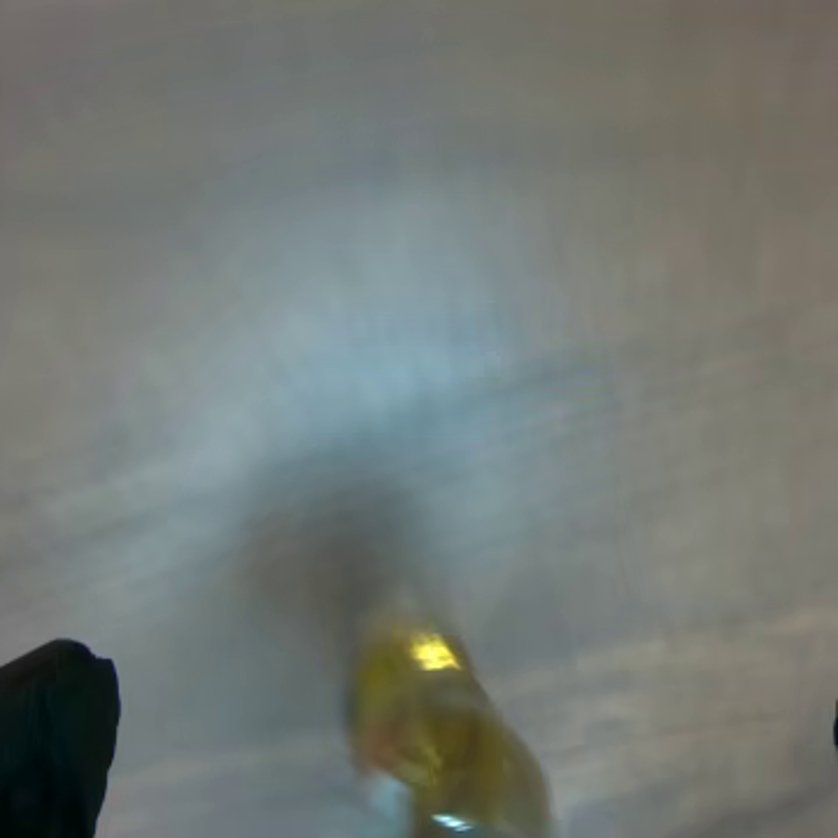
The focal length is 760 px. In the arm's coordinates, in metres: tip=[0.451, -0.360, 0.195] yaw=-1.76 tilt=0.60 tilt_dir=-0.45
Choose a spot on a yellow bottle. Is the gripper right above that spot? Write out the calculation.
Yellow bottle: at (452, 778)
Where the gripper would land: (374, 567)
Offset right in the image ≈ 0.031 m
Offset up in the image ≈ -0.079 m
Image right, in the arm's axes = (cos(yaw), sin(yaw)) = (cos(-1.76), sin(-1.76)) = (-0.188, -0.982)
Image up, in the arm's axes = (-sin(yaw), cos(yaw)) = (0.982, -0.188)
Move = offset right × image right + offset up × image up = 0.031 × (-0.188, -0.982) + (-0.079) × (0.982, -0.188) = (-0.083, -0.016) m
Goal = tip + move = (0.451, -0.360) + (-0.083, -0.016) = (0.368, -0.376) m
Length of the move = √((-0.083)² + (-0.016)²) = 0.085 m
Lined up (within 0.02 m)? 0.085 ≥ 0.02, so no
